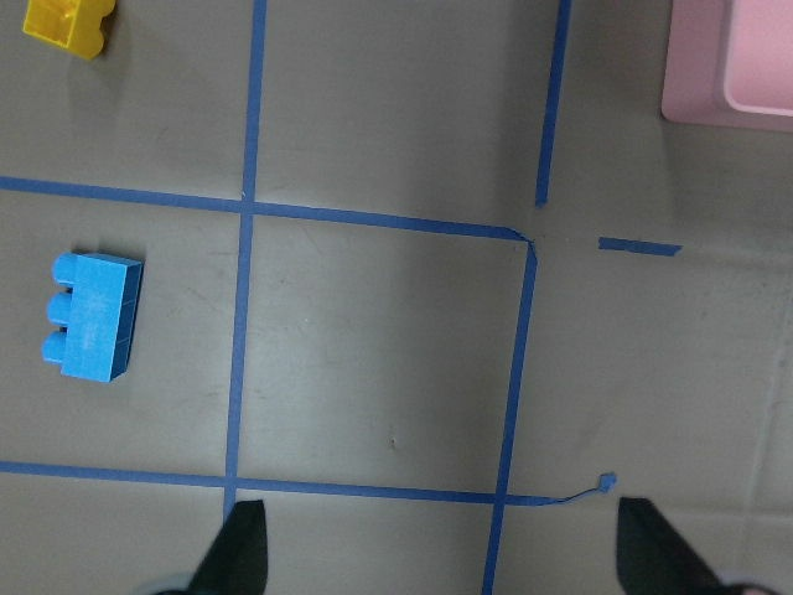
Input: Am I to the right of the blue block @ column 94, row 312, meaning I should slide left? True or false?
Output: True
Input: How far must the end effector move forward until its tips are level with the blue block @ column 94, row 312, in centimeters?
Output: 28.5
